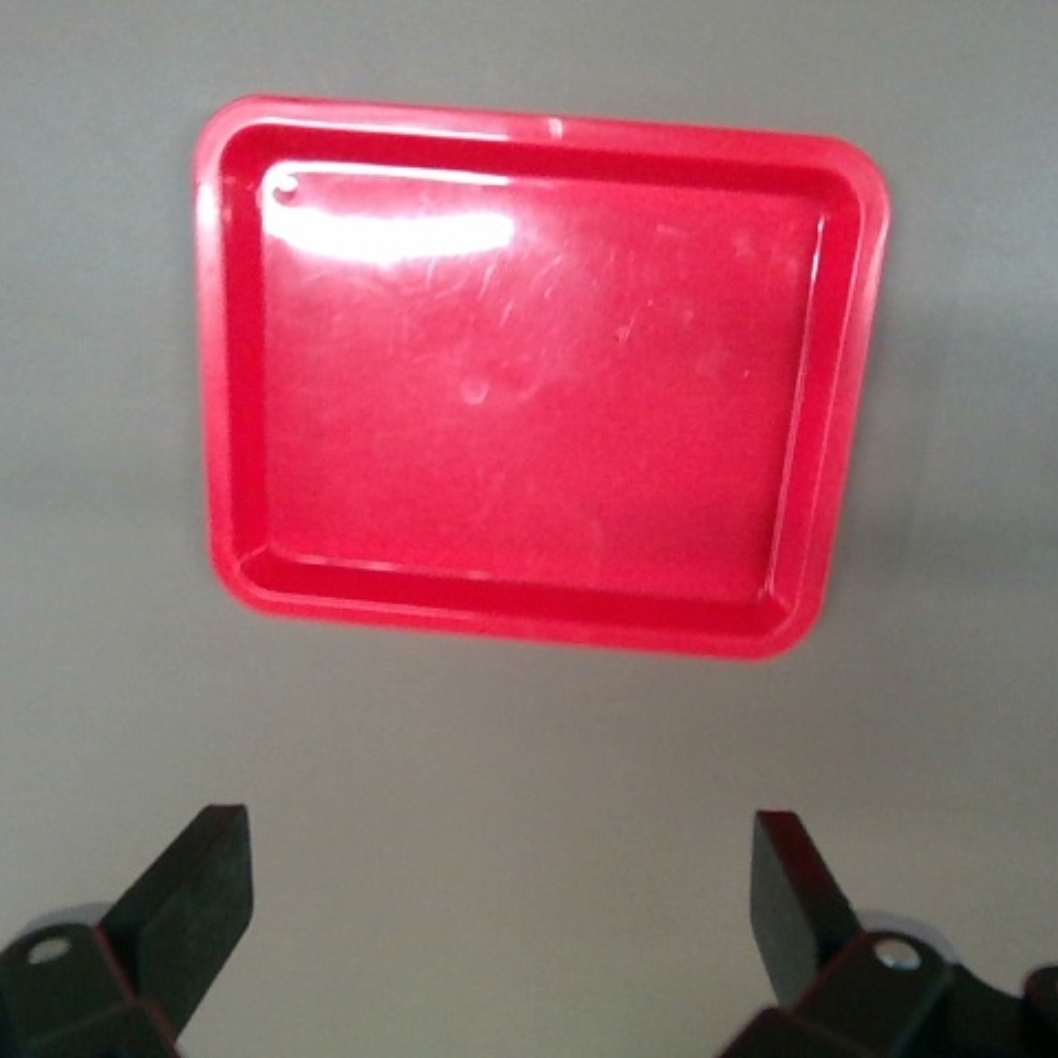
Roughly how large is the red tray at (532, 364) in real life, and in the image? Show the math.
Actual size ≈ 33.1 cm
Edges: (201, 352), (856, 403)
Apparent size = √((856 - 201)² + (403 - 352)²) = 657 px
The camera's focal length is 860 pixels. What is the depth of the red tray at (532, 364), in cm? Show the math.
Depth = focal length × actual size / apparent size = 860 × 33.1 / 657 = 43.3 cm
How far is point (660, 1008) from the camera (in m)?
0.576
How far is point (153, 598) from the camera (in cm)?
50.2
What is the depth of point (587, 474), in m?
0.469
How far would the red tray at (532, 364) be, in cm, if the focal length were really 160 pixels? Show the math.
Depth = focal length × actual size / apparent size = 160 × 33.1 / 657 = 8.1 cm
